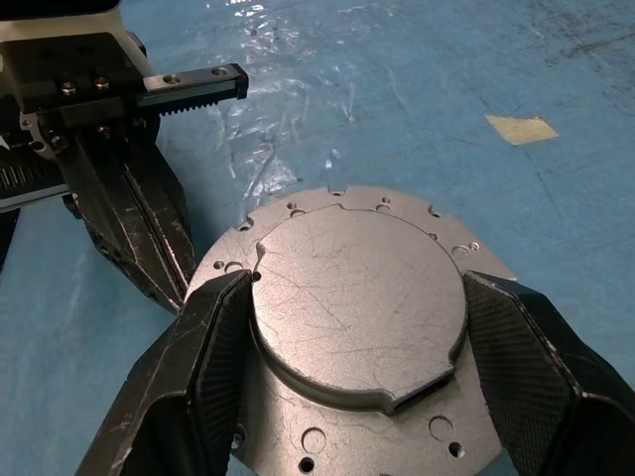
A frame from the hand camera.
The distance from the camera to the spot at pixel (419,235) is four inches.
The estimated depth of the spot at pixel (377,24) from the camera is eleven inches.
Measured from the camera, the spot at pixel (190,37) is twelve inches away.
The spot at pixel (303,134) appears at a camera distance of nine inches.
